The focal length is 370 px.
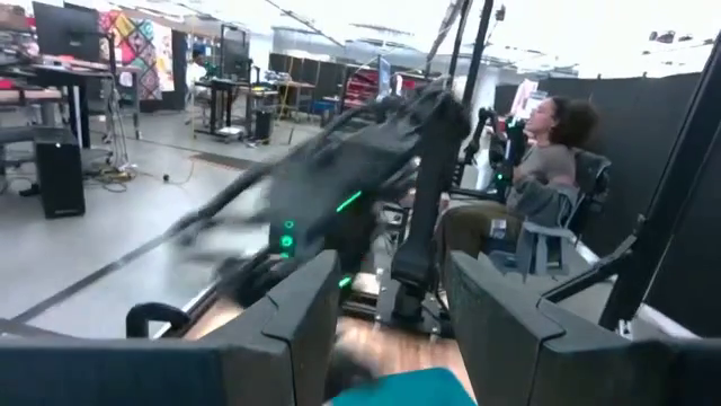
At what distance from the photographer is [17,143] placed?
3.256 metres

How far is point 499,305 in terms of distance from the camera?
72 millimetres

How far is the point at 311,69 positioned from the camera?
5.376 m

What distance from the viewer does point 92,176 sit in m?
3.675

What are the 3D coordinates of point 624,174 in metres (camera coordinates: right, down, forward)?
(2.310, -0.279, 3.187)

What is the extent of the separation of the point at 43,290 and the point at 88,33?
9.633ft

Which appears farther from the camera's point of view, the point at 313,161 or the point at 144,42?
the point at 144,42

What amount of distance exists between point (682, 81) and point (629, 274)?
10.523 feet

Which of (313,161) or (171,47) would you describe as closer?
(313,161)

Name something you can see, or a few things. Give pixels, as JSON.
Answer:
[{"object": "seated person", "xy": [541, 179]}]

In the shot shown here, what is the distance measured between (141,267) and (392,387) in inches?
94.21

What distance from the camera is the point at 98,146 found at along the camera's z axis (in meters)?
4.283

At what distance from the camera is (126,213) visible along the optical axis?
3.101 meters

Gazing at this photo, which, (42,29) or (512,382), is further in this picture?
(42,29)

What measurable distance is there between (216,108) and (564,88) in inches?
195.67

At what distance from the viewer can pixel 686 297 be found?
92.03 inches

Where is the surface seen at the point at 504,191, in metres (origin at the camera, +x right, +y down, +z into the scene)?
(0.717, -0.075, 1.848)

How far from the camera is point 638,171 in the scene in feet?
10.017
